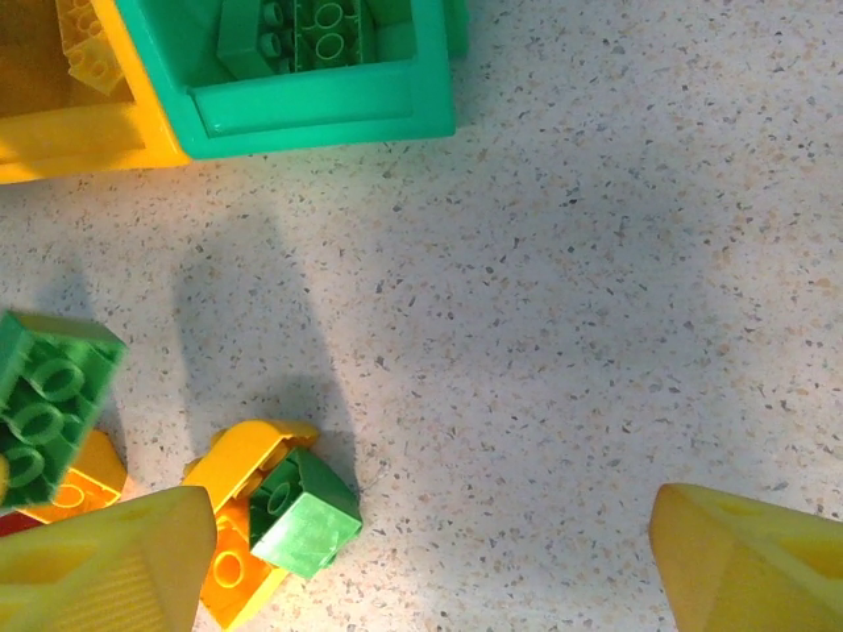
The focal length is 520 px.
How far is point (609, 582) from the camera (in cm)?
18.0
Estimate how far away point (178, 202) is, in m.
0.262
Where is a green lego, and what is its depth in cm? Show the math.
Position in the image: (303, 510)
Edge pixels: (264, 559), (337, 478)
Size in pixels = √((337 - 264)² + (559 - 478)²) = 109 px
Real size ≈ 3.9 cm
Depth = focal length · real size / size in pixels = 520 · 3.9 / 109 = 18.6 cm
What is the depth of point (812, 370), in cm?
17.6
